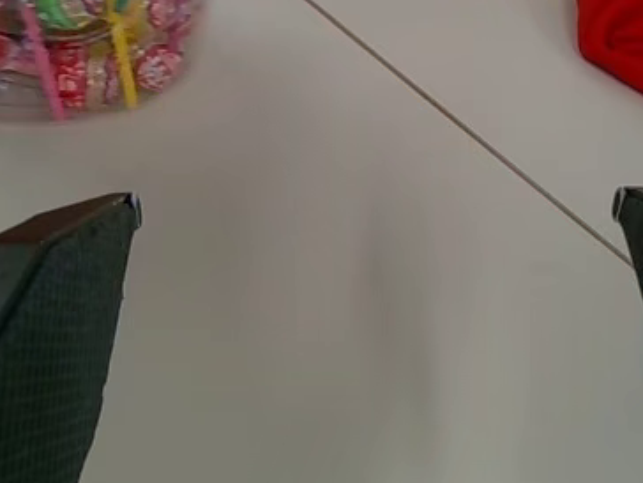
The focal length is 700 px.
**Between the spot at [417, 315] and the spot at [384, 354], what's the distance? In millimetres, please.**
I'd say 21 mm.

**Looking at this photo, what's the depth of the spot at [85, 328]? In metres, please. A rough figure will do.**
Depth: 0.08 m.

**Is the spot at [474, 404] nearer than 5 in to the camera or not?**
nope

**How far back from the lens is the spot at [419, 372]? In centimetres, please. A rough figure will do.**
It's roughly 20 cm from the lens.

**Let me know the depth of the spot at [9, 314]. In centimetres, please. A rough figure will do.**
Looks like 7 cm.

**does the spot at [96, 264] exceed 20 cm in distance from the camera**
nope

